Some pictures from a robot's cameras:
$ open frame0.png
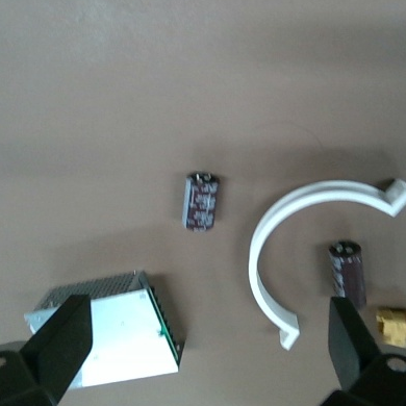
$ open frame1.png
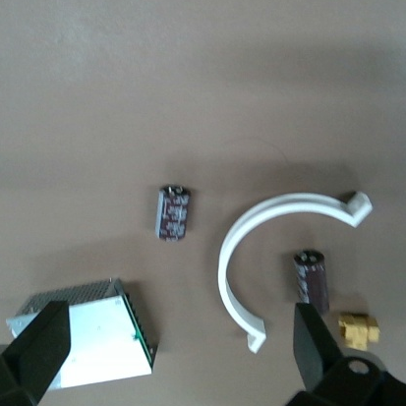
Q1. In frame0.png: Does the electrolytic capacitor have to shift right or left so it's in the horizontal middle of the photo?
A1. left

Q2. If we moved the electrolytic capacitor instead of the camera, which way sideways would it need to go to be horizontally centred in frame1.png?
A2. left

